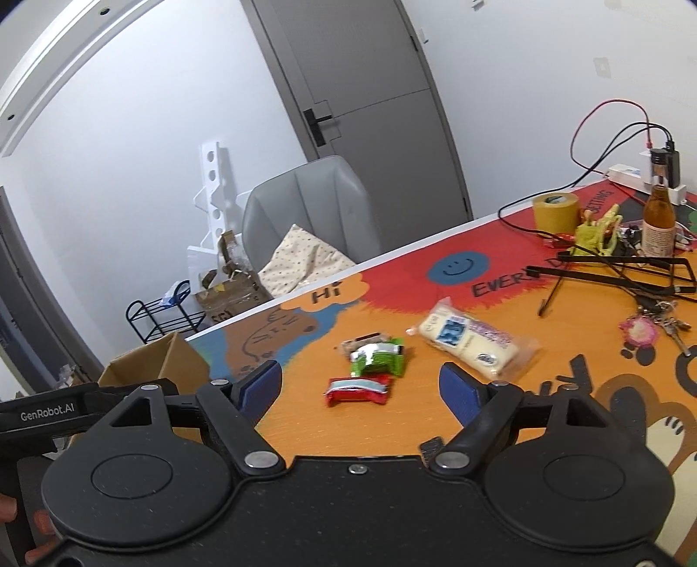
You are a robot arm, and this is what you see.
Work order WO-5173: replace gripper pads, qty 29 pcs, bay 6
### How far is the spot at 371,383 from where the picture was taken, in centimetres? Tell me briefly.
Its depth is about 32.1 cm.

### Give me the range from the camera to the green snack packet near 378,356. Measure in centimetres. Tell me briefly.
Somewhere near 33.8 cm.

### distance from camera to the red snack packet near 358,391, in centimetres? Tell me briefly.
31.8 cm from the camera.

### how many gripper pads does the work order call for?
The work order calls for 29 pcs.

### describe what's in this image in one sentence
A black gripper labelled GenRobot.AI faces a table with a colourful cartoon covering, holding wrapped snacks, tape, a bottle and cables, with a grey chair and a grey door behind.

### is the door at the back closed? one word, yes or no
Yes

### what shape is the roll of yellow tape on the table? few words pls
Short round cylinder

### How much further from the lens than the colourful table mat near 435,418 is the spot at 284,245, in centimetres? Tell me briefly.
About 82.6 cm.

